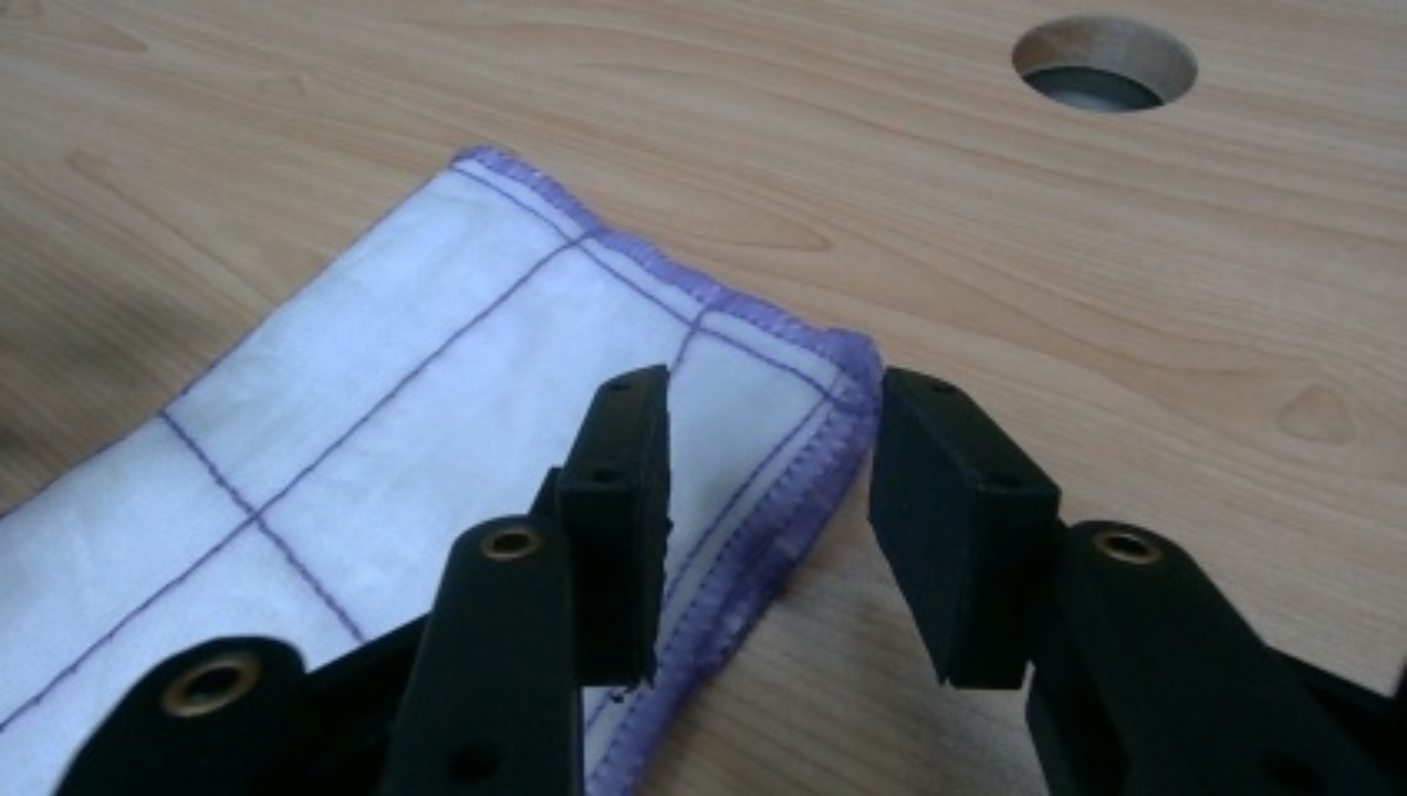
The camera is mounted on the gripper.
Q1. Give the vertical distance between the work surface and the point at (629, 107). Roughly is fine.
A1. 0 inches

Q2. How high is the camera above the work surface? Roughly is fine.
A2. 5 inches

